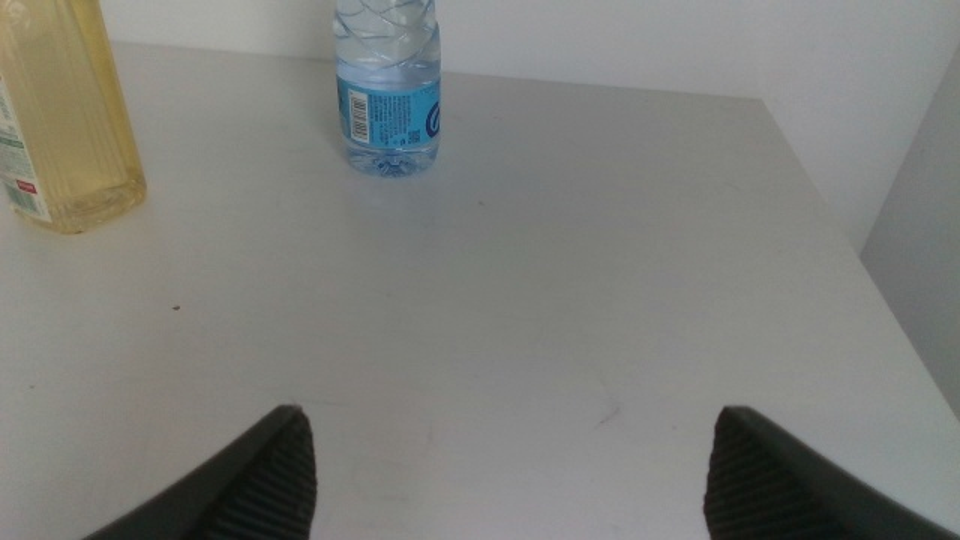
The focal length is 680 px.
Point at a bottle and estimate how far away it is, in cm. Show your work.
Pixel: (384, 29)
Edge pixels: (338, 88), (438, 88)
Size in the image = 438 − 338 = 100 px
True size ≈ 6.4 cm
Distance from the camera = focal length × true size ÷ size in the image = 680 × 6.4 ÷ 100 = 43.5 cm
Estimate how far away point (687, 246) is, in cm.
41.4
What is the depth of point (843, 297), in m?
0.380
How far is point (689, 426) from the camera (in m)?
0.294
